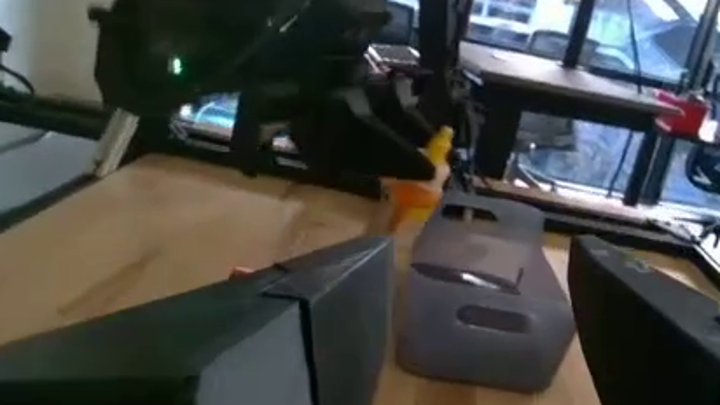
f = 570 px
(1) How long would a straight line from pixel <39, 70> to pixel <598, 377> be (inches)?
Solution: About 158.2in, straight-line.
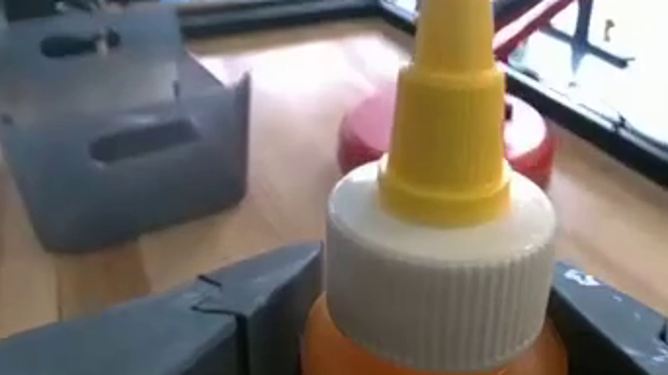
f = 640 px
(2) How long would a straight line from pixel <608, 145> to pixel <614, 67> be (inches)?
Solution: About 109.1in, straight-line.
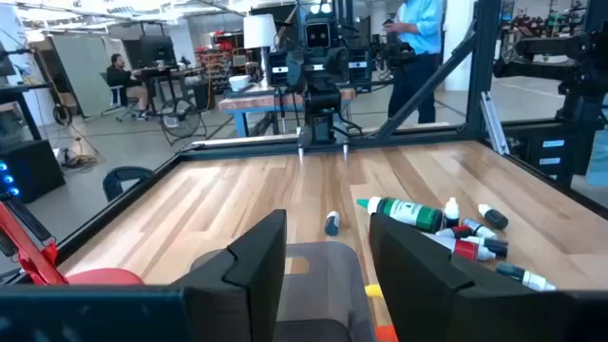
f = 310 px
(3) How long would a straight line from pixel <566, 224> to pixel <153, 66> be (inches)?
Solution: About 206.9in, straight-line.
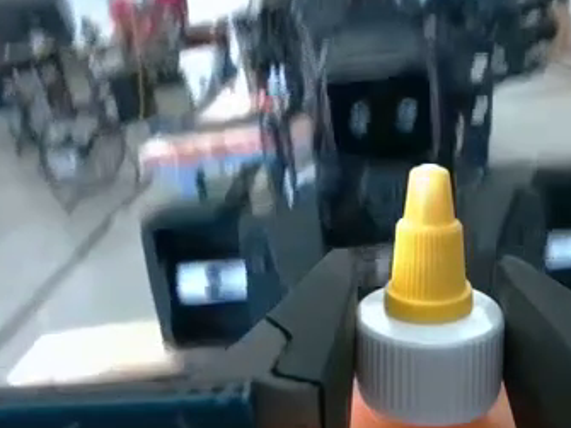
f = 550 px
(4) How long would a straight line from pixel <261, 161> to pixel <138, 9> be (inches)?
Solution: About 146.3in, straight-line.
